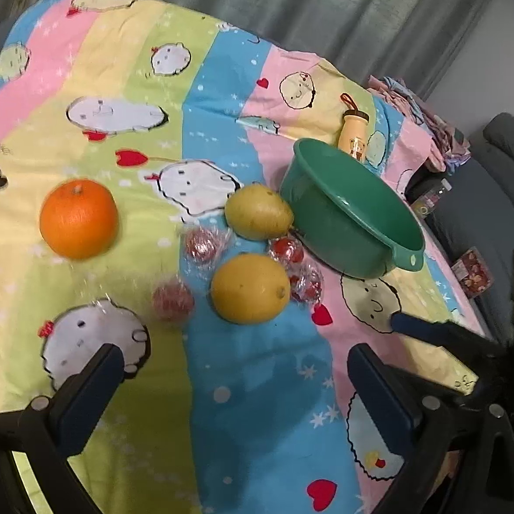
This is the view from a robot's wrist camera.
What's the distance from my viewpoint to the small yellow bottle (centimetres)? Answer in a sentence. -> The estimated depth of the small yellow bottle from the camera is 51.6 centimetres.
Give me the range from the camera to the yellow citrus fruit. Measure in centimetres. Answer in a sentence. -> From the lens, the yellow citrus fruit is about 17.4 centimetres away.
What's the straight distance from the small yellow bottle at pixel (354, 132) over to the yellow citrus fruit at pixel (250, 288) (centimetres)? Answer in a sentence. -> The vector from the small yellow bottle to the yellow citrus fruit has a length of 53.8 centimetres.
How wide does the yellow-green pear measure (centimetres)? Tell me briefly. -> The true width of the yellow-green pear is 6.0 centimetres.
